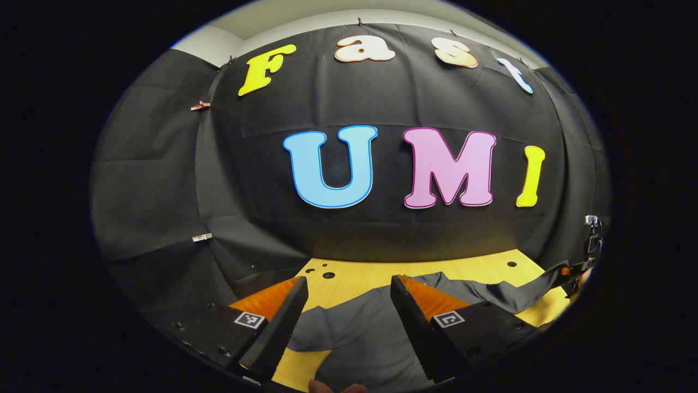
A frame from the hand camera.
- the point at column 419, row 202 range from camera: 57.2 centimetres
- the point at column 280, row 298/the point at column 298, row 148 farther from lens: the point at column 298, row 148
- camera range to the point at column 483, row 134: 44.6 centimetres
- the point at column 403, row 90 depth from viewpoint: 46.5 centimetres
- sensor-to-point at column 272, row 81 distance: 50.8 centimetres
